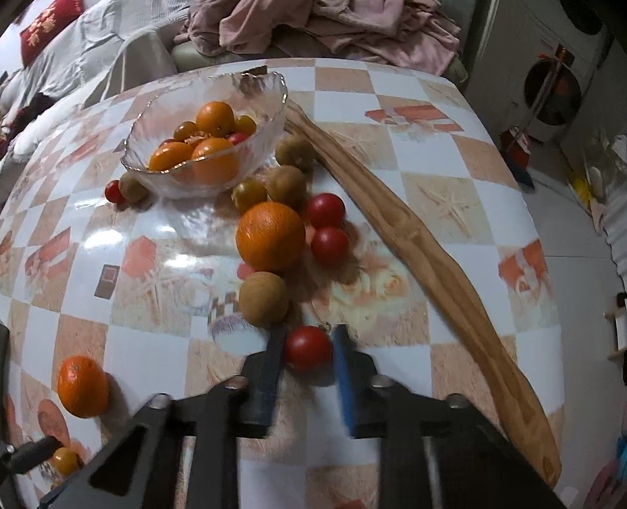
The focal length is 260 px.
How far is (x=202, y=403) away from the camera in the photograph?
2.61 inches

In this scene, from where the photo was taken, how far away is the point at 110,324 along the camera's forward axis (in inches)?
4.88

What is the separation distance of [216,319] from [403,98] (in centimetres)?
27.7

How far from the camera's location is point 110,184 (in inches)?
6.19

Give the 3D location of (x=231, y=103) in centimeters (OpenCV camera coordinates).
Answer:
(-7.3, -13.8, 19.7)

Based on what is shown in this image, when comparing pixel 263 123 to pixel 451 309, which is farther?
pixel 263 123

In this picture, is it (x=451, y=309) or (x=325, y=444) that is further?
(x=451, y=309)

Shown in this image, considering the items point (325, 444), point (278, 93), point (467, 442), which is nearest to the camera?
point (467, 442)

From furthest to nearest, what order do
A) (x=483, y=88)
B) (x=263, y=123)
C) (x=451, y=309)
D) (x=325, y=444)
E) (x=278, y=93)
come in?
(x=483, y=88) > (x=263, y=123) > (x=278, y=93) > (x=451, y=309) > (x=325, y=444)

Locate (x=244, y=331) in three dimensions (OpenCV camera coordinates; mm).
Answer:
(-36, 40, 127)

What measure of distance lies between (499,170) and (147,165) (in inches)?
11.92

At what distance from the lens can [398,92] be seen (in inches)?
9.46

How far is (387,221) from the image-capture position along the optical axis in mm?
146

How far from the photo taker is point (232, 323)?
129mm

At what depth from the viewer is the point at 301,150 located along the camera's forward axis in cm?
16.3

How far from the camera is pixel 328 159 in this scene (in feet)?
0.566

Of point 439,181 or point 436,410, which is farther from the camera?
point 439,181

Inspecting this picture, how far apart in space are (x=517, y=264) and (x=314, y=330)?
15.3cm

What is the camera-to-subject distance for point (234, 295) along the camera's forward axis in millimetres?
136

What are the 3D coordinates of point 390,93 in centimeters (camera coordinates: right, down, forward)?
(8.6, -18.1, 23.8)

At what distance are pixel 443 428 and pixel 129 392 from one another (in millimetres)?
158

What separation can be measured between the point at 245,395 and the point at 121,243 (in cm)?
15.5

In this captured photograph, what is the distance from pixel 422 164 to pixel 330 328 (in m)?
0.147
